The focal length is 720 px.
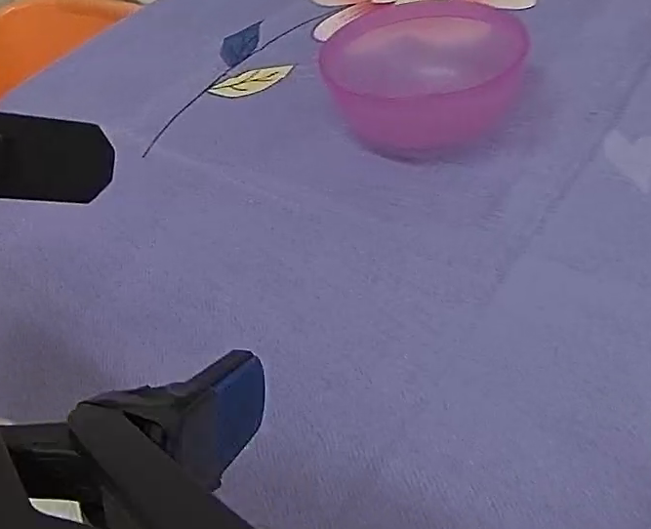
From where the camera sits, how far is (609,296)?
25.6 cm

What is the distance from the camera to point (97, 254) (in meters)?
0.332

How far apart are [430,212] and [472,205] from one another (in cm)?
1.8

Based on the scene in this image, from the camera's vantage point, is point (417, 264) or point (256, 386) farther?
point (417, 264)

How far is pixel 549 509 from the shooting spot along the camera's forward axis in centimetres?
20.4

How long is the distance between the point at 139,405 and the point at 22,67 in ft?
2.813

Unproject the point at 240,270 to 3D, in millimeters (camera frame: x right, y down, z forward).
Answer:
(-36, 3, 306)

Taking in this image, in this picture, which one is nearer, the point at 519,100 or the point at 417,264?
the point at 417,264

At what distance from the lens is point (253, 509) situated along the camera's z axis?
0.226 meters

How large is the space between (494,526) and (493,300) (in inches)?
3.61

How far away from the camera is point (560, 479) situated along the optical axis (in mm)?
210

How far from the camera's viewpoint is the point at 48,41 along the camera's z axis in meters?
0.819

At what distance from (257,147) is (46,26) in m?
0.585

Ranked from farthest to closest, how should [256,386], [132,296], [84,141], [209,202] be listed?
1. [209,202]
2. [132,296]
3. [84,141]
4. [256,386]

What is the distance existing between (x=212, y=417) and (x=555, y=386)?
0.156 m

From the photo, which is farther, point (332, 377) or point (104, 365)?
point (104, 365)

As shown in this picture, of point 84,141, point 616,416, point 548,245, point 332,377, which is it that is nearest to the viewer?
point 84,141

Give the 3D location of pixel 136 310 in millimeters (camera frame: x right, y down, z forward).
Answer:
(-80, 20, 300)

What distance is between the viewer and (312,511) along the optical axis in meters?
0.222

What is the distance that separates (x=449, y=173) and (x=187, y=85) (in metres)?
0.188

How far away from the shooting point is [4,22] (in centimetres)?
79.7

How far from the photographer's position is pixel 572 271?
26.8 cm

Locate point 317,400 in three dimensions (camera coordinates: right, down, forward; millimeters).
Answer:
(-4, 47, 252)
